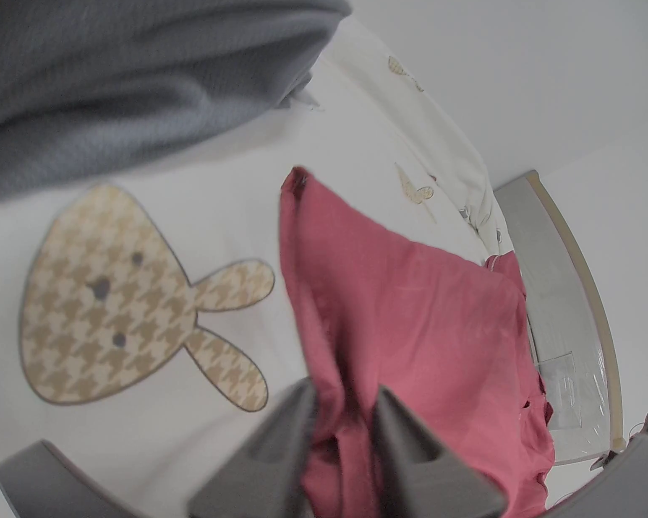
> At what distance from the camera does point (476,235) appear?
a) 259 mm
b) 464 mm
b) 464 mm
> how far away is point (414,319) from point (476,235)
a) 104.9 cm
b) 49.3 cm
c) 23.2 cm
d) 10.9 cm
b) 49.3 cm
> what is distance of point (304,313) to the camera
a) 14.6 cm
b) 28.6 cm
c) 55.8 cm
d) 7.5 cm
d) 7.5 cm
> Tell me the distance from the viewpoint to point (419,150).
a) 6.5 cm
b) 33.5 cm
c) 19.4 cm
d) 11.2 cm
b) 33.5 cm
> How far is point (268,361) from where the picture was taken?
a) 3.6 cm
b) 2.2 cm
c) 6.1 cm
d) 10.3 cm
c) 6.1 cm
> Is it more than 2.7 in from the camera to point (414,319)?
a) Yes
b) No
a) Yes
